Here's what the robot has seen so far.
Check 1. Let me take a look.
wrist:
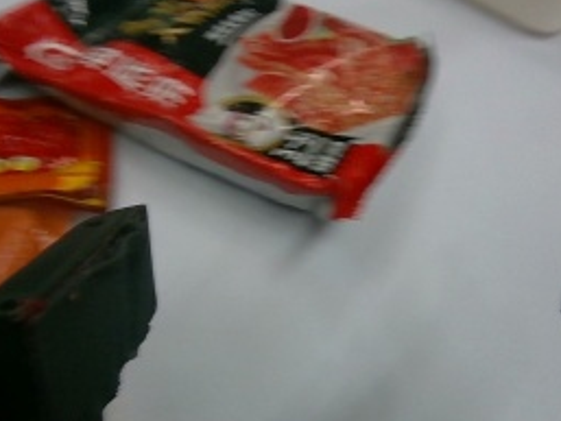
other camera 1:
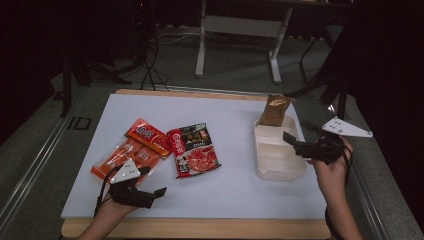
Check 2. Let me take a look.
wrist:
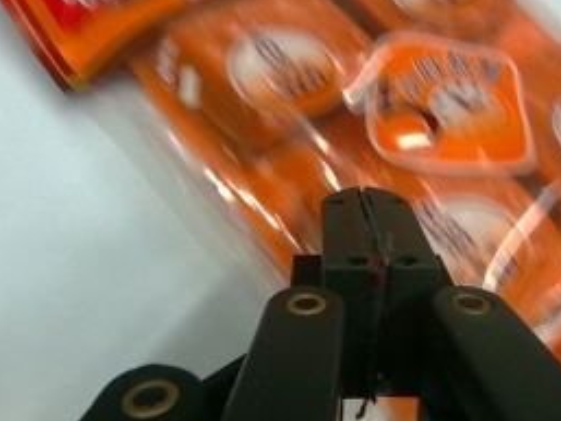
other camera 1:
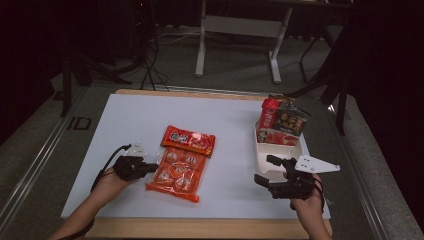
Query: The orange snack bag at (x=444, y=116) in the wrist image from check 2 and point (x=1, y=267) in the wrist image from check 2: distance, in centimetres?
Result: 14.2 cm
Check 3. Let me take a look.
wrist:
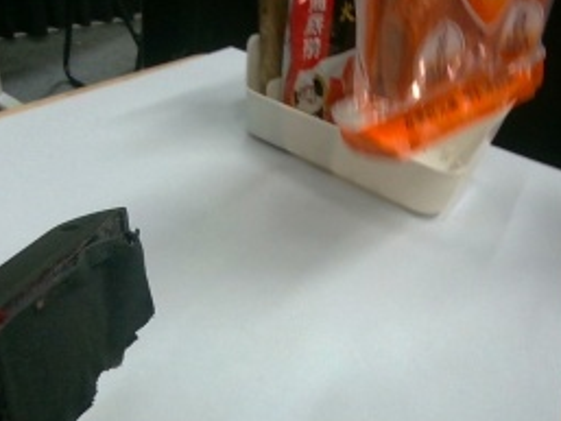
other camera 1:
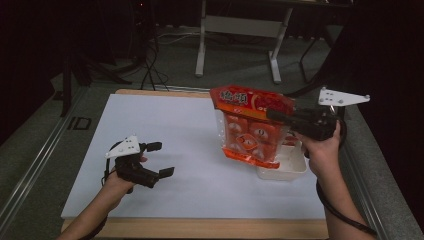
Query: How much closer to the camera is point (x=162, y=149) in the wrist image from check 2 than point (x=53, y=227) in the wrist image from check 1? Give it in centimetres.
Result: 2.6 cm
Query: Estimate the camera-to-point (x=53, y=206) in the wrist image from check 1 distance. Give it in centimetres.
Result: 19.0 cm
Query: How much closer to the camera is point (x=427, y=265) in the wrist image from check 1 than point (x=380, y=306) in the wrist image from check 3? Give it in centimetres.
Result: 11.4 cm
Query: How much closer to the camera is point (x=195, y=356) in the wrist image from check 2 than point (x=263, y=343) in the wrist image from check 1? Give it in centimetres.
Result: 4.1 cm
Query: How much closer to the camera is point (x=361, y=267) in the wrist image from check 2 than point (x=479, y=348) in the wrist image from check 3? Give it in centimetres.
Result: 21.7 cm
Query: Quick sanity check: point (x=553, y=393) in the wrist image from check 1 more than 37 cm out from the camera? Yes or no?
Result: no
